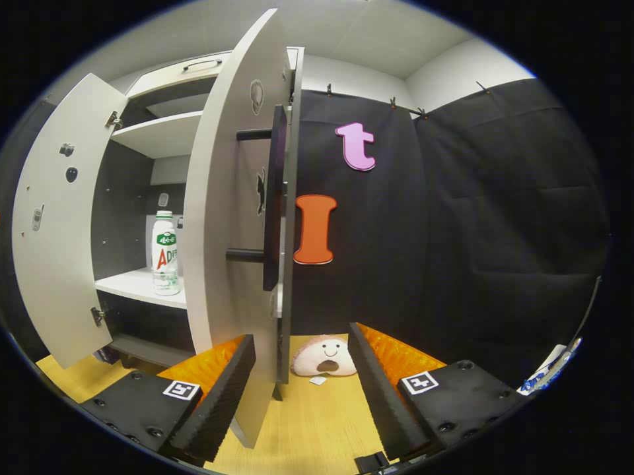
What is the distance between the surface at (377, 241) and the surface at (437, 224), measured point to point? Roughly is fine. 35 centimetres
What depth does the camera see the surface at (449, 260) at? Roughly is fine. 87 centimetres
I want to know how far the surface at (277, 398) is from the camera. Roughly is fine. 43 centimetres
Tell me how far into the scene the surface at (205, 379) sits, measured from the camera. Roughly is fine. 7 centimetres
